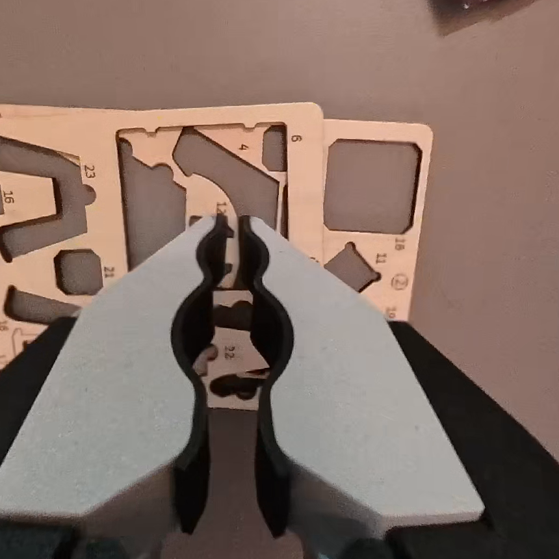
further back: the stacked sheets at pixel (41,182) or the spot at (484,508): stacked sheets at pixel (41,182)
spatial distance the stacked sheets at pixel (41,182) to the spot at (177,532) (cm): 12.6
the spot at (281,556) or the spot at (311,502) nearer camera: spot at (311,502)
